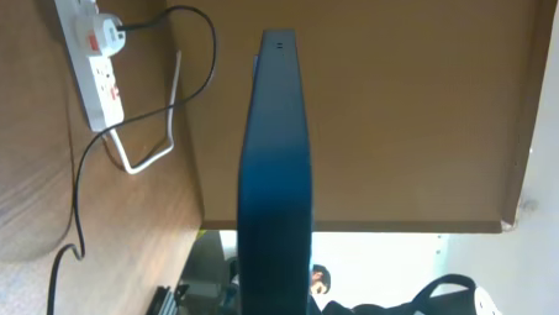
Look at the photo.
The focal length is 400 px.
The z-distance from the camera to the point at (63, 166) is 49 centimetres.
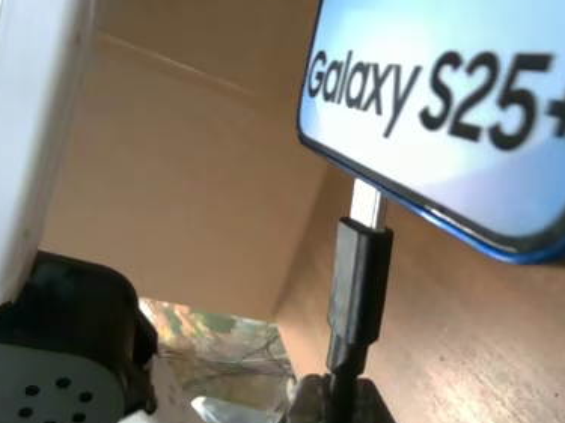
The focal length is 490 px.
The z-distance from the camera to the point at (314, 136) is 9 centimetres.
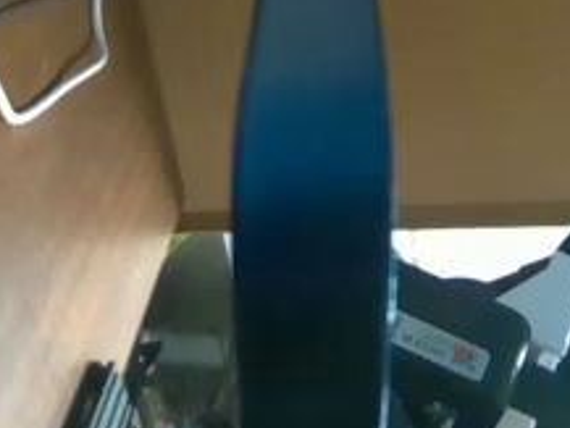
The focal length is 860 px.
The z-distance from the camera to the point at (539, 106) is 95 centimetres.
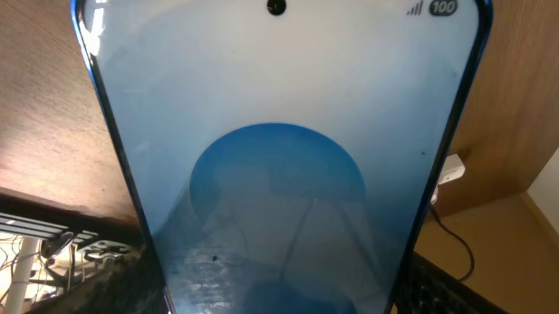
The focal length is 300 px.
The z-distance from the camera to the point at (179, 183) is 7 centimetres.
